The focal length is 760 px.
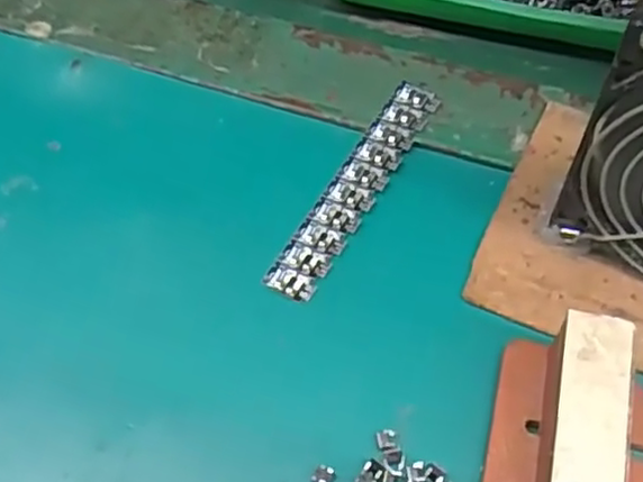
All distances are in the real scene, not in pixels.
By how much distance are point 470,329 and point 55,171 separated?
0.181m

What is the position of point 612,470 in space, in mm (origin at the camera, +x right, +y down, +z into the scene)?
(82, 65, 208)

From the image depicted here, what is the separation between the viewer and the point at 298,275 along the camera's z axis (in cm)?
28.7

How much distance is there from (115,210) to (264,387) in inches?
3.74

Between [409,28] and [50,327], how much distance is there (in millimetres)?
207

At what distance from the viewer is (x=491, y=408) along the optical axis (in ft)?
0.833

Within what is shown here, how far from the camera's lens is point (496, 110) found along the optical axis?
0.319 meters

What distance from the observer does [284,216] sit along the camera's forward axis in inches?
11.85

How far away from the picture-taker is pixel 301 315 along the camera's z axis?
0.922 feet

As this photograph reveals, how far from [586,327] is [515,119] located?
115 mm

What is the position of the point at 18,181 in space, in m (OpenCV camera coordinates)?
(-0.124, -0.024, 0.317)

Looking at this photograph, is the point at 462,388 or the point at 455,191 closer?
the point at 462,388

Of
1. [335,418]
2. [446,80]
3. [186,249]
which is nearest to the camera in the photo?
[335,418]

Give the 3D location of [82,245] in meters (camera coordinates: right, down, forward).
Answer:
(-0.092, 0.002, 0.298)

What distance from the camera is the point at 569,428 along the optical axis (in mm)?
215

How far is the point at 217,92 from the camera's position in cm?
33.5

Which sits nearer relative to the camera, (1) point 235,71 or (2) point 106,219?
(2) point 106,219

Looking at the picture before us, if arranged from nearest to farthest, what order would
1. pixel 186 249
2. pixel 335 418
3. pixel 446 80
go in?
pixel 335 418 → pixel 186 249 → pixel 446 80

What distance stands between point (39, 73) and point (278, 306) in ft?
0.521

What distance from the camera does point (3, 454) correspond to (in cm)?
26.3

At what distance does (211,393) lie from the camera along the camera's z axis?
0.265m

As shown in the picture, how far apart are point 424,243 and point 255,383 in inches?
3.28
